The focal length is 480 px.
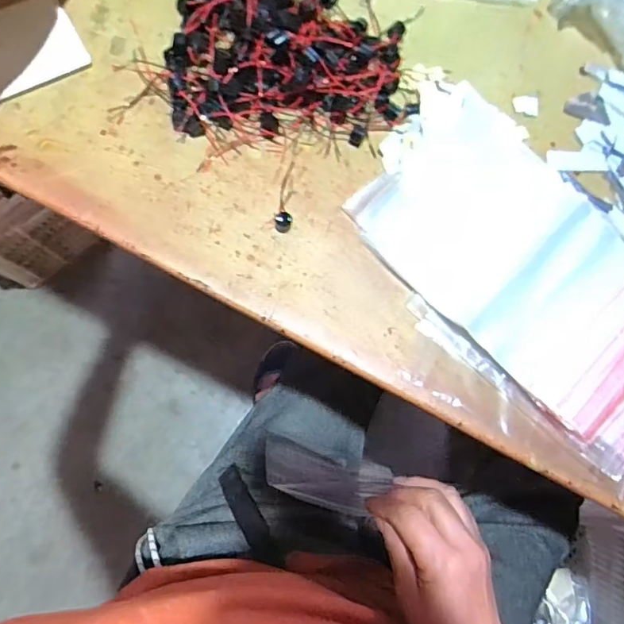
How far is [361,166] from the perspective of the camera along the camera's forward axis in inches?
14.39

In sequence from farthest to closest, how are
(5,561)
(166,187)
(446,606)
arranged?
(5,561)
(166,187)
(446,606)

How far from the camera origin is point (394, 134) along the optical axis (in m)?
0.36

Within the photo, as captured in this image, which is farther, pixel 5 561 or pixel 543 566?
pixel 5 561

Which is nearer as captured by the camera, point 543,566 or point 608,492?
point 608,492

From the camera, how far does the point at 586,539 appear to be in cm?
96.6

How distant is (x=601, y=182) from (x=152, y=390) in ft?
3.05

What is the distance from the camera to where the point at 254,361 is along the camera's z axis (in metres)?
1.02

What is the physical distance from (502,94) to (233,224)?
0.23 m

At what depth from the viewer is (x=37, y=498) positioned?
990mm

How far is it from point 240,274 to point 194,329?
748 millimetres

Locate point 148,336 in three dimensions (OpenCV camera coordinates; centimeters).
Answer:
(-35.2, 5.7, 105.5)

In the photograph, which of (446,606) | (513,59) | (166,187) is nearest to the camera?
(446,606)

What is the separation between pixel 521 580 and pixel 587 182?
427 millimetres

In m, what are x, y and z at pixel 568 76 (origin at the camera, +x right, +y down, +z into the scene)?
(0.205, -0.186, 0.389)

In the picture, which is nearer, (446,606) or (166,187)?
(446,606)

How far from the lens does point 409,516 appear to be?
12.63 inches

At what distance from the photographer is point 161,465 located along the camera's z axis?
1022mm

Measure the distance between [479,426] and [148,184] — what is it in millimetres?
288

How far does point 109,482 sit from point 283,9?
0.96 metres

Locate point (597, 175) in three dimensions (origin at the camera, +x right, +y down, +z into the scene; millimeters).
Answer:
(224, -106, 373)

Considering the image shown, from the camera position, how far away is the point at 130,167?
356 mm

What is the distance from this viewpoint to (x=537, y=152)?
37.3 cm
